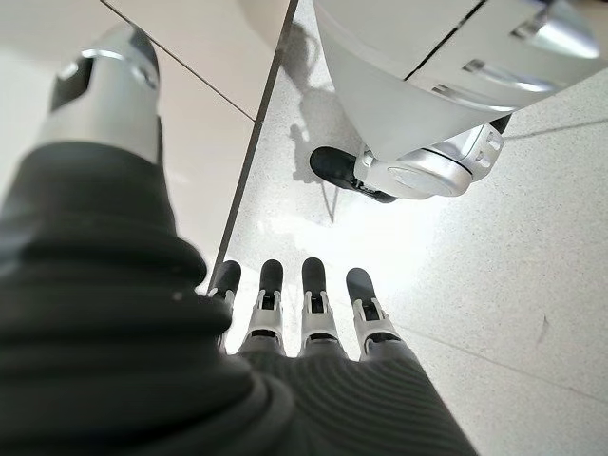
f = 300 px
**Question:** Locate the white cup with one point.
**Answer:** I can't find the white cup in this picture.

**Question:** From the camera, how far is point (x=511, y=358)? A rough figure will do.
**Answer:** Its depth is about 0.58 m.

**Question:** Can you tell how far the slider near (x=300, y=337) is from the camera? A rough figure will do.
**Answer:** I don't see any slider in this image.

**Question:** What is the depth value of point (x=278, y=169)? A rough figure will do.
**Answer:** About 0.63 m from the camera.

